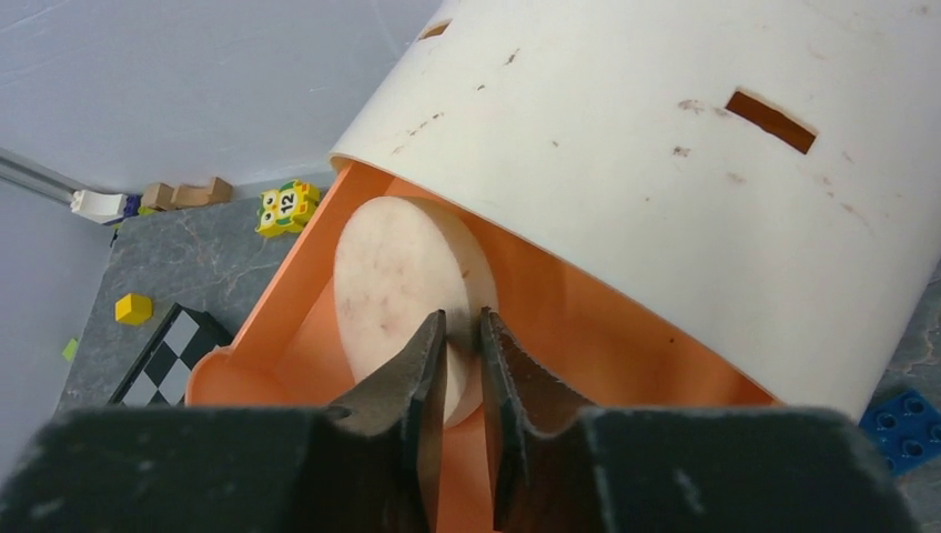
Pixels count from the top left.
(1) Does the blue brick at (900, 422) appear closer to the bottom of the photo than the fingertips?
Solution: yes
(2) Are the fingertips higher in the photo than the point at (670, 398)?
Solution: yes
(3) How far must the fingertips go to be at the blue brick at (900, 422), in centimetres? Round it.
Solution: roughly 28 centimetres
